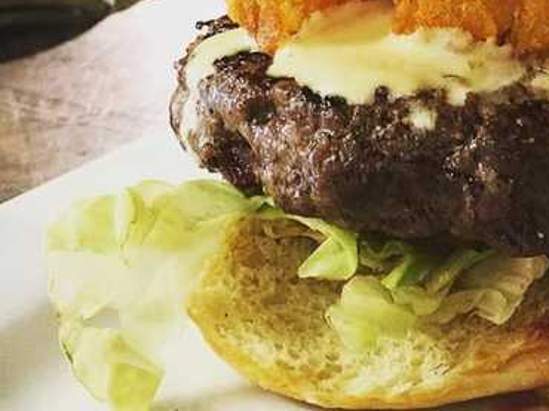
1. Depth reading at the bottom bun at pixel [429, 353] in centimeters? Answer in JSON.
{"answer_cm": 36.5}
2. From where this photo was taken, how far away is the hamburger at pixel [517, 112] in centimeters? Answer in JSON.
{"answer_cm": 34.9}
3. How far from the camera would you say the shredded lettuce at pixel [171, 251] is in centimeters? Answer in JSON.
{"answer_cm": 37.7}
